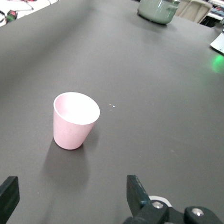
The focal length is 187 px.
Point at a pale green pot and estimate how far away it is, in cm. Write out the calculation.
Pixel: (158, 9)
Edge pixels: (137, 12), (175, 12)
Size in pixels = 175 - 137 = 38 px
True size ~ 23.2 cm
Distance from the camera = focal length * true size / size in pixels = 187 * 23.2 / 38 = 114.2 cm
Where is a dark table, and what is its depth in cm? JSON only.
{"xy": [161, 96], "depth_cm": 55.3}
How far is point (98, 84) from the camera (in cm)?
51.8
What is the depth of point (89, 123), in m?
0.28
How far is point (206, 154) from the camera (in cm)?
41.9
